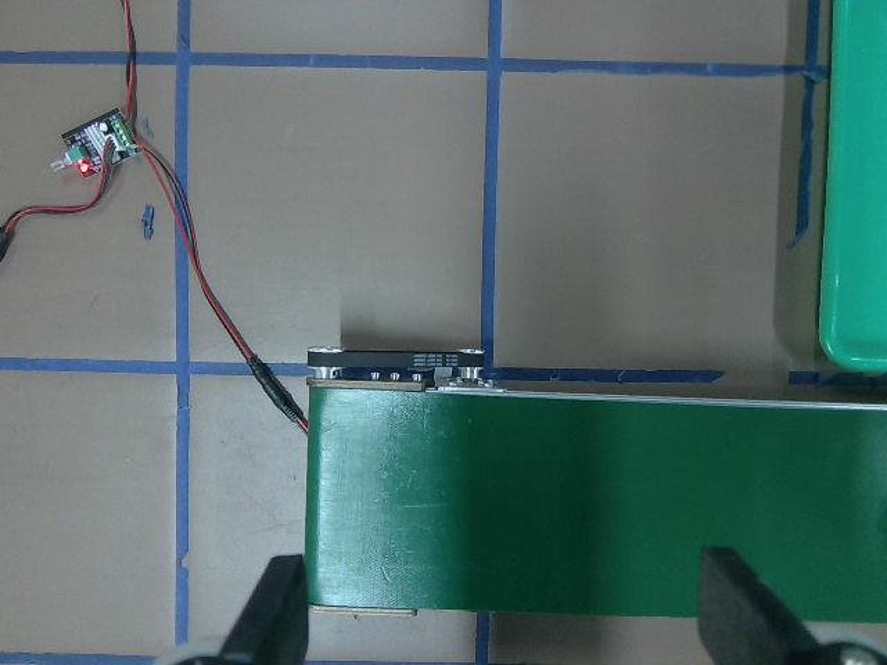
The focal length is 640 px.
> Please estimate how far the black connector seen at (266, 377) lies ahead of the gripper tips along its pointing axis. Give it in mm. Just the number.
341
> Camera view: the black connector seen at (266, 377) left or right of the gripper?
left
